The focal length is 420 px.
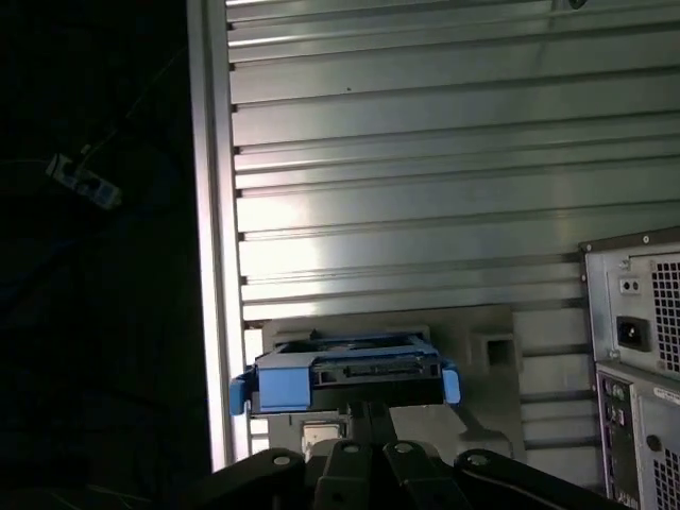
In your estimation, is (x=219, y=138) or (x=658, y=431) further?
(x=219, y=138)

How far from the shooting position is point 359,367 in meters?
0.220

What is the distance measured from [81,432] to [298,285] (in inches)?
47.06

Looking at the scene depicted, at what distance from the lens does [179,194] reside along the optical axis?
122.5cm

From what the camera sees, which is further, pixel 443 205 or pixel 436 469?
pixel 443 205

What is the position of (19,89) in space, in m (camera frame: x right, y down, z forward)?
(-0.962, -0.513, 1.247)

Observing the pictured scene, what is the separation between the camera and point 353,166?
1.235 ft

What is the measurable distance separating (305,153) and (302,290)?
123 mm

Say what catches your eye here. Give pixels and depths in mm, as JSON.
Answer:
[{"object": "disk", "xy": [371, 370], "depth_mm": 217}, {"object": "grey holder", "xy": [477, 350], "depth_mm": 330}]

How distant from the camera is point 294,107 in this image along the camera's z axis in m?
0.381

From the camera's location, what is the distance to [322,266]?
37.4cm

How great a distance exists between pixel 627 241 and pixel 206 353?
34.7 cm

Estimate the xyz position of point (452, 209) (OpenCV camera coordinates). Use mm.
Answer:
(99, -45, 371)

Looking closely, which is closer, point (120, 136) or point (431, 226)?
point (431, 226)

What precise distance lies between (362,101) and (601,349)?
0.296 m

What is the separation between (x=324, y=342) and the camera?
332 mm

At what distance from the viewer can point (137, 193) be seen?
48.30 inches

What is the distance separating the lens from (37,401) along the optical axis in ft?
3.970
